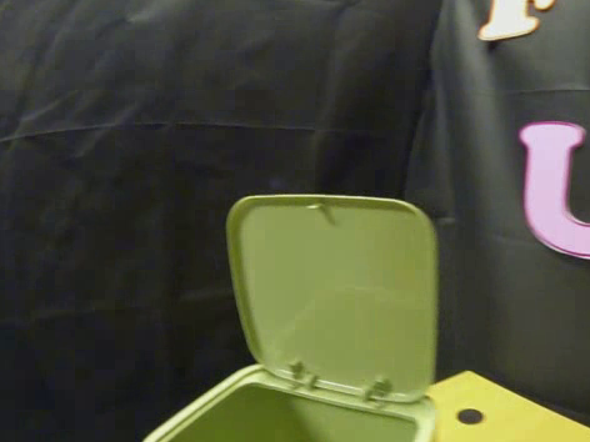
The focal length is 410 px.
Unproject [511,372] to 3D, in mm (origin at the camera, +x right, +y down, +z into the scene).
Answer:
(452, 361, 724)

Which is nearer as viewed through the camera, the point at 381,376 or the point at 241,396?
the point at 381,376

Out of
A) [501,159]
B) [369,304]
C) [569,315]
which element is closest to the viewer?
[369,304]

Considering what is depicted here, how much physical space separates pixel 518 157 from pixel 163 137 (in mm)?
842

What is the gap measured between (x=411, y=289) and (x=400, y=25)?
1124 millimetres

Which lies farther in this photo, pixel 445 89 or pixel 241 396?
pixel 445 89

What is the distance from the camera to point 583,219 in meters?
0.62

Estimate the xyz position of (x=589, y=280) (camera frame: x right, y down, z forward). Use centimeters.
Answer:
(52.3, 10.1, 59.3)

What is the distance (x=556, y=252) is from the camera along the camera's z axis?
0.67 metres

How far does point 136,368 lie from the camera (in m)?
0.97

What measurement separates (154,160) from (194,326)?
19.23 inches

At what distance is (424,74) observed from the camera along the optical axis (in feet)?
3.78

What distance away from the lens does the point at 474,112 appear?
0.93 metres

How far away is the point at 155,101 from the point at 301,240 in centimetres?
87.6

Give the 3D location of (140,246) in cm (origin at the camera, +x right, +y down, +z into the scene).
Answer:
(-39.7, 4.3, 98.7)

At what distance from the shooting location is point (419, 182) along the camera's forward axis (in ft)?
3.58

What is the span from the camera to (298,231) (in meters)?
0.30

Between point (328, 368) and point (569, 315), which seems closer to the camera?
point (328, 368)

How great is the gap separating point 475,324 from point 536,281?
207 millimetres

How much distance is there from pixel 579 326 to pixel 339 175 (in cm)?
71.6

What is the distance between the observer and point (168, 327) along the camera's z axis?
1019 millimetres

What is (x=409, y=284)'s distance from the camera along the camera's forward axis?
266 mm

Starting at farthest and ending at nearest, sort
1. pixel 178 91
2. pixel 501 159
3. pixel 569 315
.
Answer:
1. pixel 178 91
2. pixel 501 159
3. pixel 569 315
